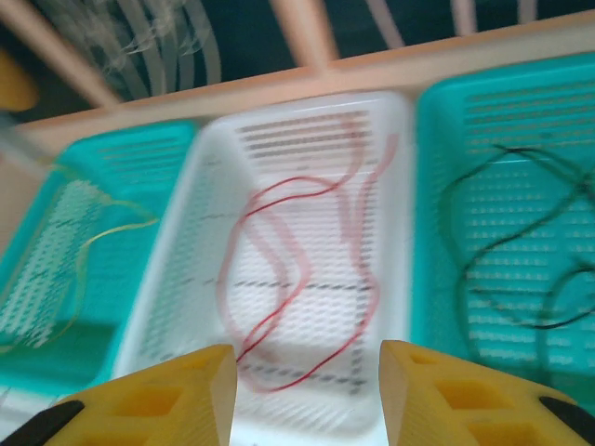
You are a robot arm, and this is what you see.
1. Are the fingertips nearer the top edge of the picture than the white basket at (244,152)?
no
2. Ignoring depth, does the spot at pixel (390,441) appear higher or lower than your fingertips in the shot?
lower
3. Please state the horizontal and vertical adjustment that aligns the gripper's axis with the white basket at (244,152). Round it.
left: 7 centimeters; down: 6 centimeters
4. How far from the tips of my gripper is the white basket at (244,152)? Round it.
43 centimeters
